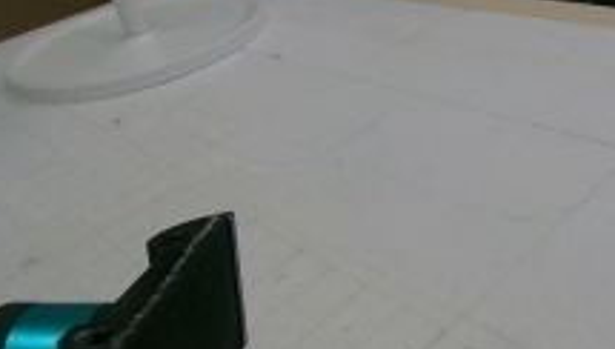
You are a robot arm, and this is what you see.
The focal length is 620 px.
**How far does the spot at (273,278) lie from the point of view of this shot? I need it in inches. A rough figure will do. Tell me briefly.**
The spot at (273,278) lies at roughly 10 in from the camera.

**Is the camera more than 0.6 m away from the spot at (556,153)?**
No.

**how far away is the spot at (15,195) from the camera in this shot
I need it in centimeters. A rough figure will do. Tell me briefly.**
Relative to the camera, the spot at (15,195) sits at a depth of 37 cm.

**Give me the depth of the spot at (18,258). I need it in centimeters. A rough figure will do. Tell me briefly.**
The camera is separated from the spot at (18,258) by 31 cm.

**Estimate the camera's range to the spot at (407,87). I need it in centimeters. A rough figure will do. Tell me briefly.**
From where the picture was taken, the spot at (407,87) is about 37 cm away.

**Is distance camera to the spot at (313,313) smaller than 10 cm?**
No.

